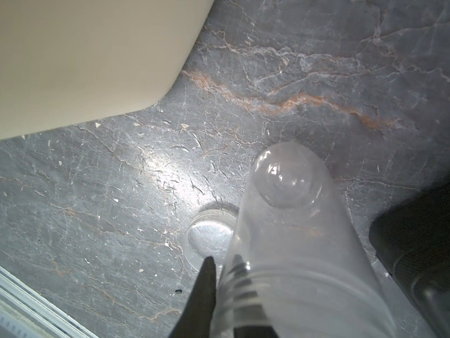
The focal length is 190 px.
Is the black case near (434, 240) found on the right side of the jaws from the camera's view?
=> Yes
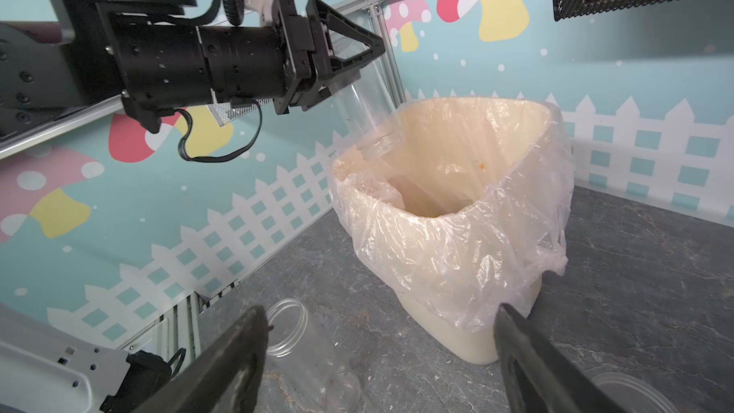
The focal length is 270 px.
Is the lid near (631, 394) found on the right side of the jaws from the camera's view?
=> Yes
